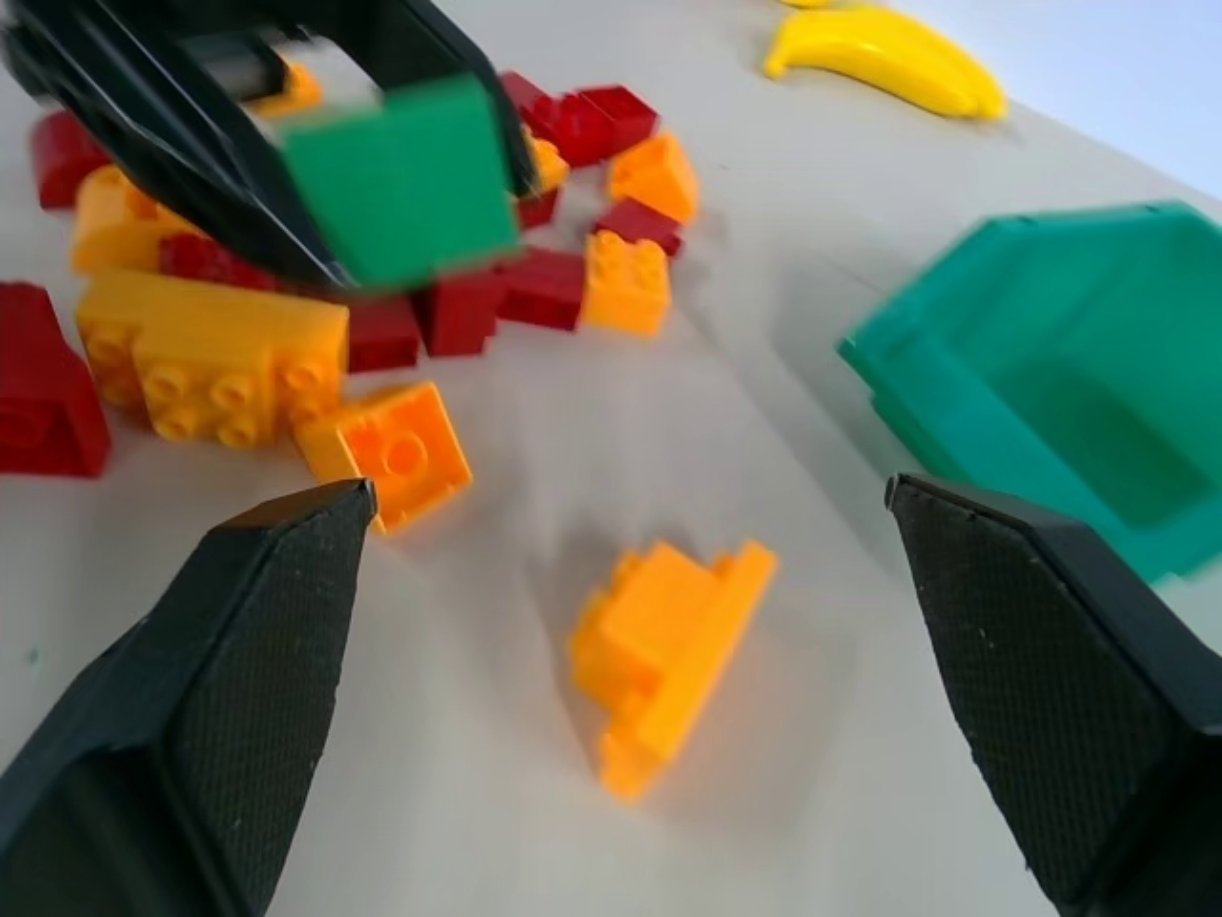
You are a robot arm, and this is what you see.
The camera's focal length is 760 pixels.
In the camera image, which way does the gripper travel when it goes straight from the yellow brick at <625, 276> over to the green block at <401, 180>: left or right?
Left.
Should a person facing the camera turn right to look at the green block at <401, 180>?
Yes.
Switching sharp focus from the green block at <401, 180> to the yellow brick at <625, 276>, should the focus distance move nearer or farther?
Farther.
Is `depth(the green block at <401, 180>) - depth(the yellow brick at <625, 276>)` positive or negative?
Negative.
